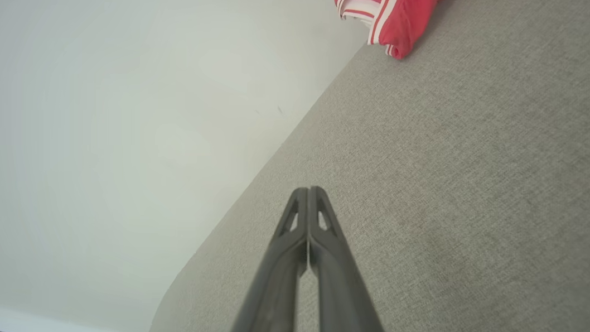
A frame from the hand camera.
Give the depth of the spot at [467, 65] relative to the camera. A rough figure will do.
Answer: approximately 0.21 meters
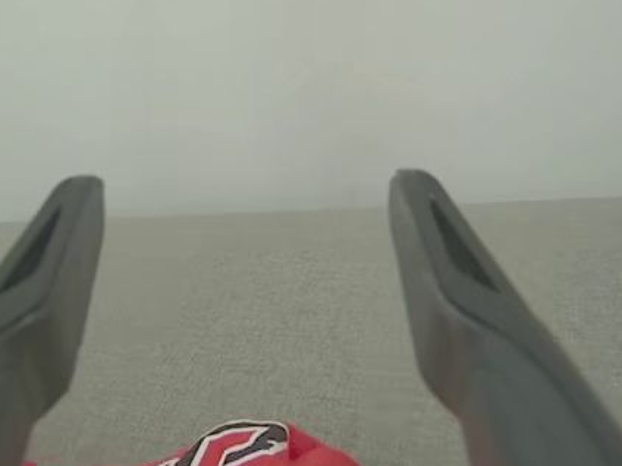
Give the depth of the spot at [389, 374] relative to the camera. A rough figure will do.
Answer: approximately 0.32 meters
